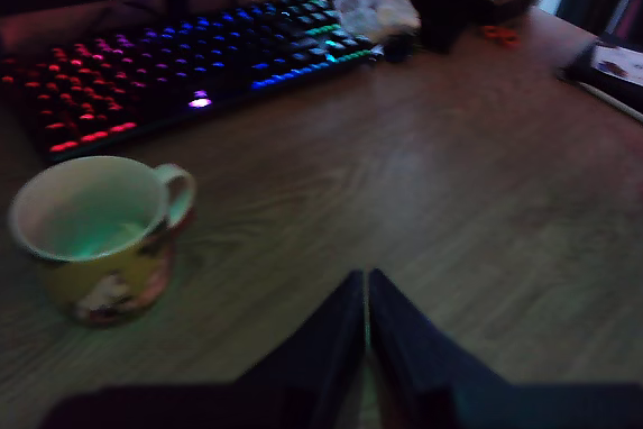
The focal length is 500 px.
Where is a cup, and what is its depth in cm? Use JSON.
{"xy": [95, 220], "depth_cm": 34.0}
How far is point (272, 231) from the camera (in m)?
0.400
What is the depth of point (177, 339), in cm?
32.5
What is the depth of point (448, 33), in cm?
65.8
